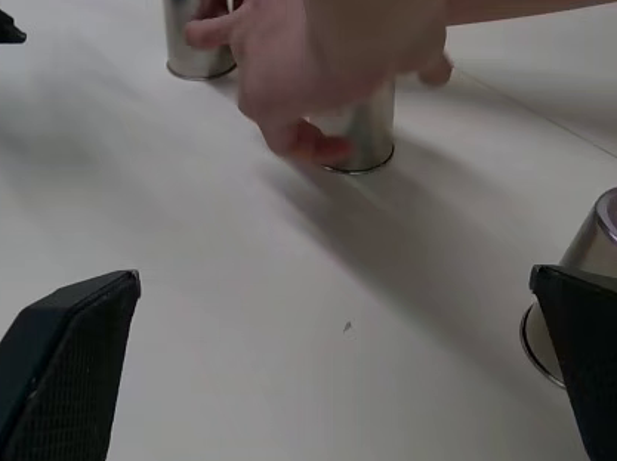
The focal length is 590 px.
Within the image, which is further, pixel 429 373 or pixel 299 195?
pixel 299 195

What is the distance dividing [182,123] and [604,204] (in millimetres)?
271

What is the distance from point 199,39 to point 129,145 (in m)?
0.088

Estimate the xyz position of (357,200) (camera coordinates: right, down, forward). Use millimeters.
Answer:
(28, -18, 349)

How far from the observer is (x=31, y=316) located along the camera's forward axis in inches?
2.91

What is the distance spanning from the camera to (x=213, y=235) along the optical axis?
0.325 metres

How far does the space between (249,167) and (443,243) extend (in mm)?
129

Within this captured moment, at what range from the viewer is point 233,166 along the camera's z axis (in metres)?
0.371

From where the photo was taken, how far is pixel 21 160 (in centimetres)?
37.0

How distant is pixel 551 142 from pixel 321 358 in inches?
9.14

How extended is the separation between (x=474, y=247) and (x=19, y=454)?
0.291m

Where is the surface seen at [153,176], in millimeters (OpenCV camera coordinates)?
(-97, -34, 361)

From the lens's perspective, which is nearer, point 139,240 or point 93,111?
point 139,240

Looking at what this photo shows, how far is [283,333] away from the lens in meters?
0.277

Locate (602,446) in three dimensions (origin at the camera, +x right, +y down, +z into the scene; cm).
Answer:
(4.1, 3.0, 8.3)

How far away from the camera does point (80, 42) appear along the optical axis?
19.24 inches

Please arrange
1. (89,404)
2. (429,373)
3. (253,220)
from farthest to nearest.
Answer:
(253,220) > (429,373) > (89,404)

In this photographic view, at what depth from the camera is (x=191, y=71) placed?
44.4cm

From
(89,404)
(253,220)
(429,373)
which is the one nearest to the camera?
(89,404)

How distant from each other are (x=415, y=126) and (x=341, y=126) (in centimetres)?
8.4

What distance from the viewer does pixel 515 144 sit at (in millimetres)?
393

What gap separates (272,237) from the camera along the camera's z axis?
0.326 meters

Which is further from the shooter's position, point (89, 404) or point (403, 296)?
point (403, 296)
